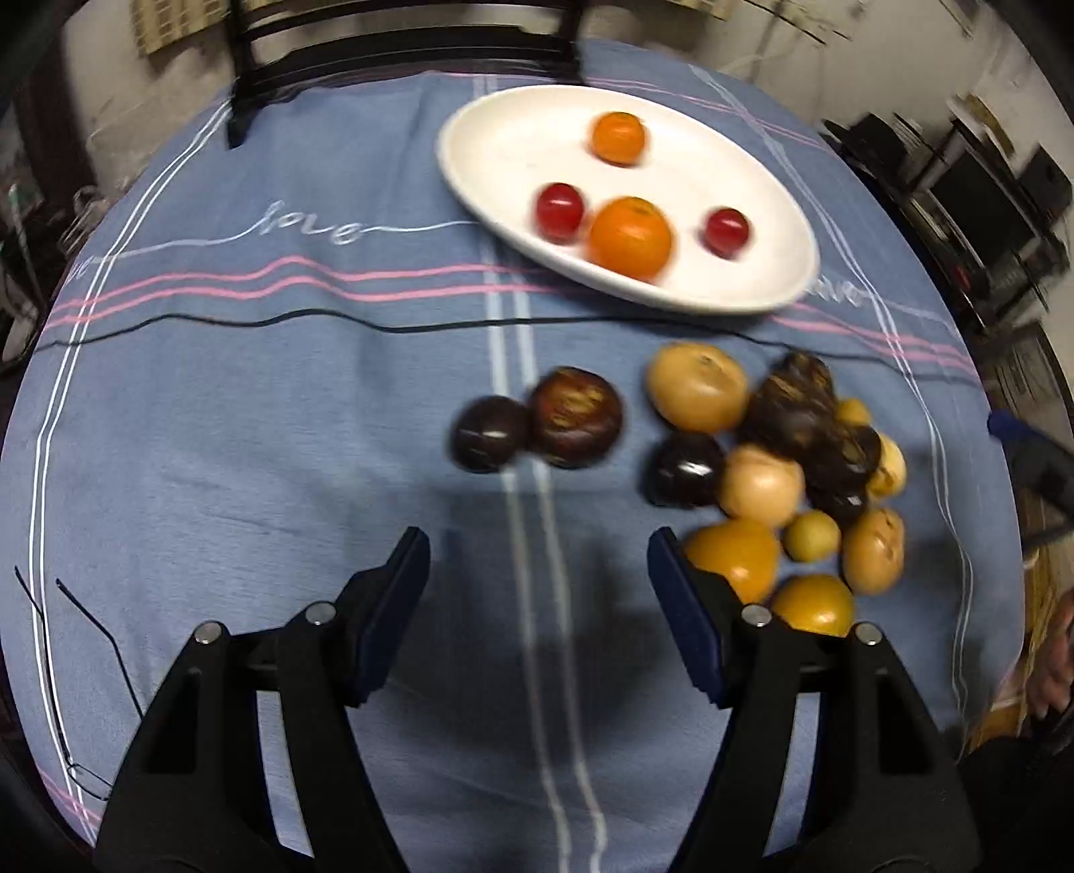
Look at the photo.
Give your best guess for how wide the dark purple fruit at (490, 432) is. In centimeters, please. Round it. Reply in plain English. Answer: The dark purple fruit at (490, 432): about 3 cm.
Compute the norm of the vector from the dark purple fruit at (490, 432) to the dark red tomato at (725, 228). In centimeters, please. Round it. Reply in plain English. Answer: About 19 cm.
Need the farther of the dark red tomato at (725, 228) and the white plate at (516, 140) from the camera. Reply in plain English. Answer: It's the white plate.
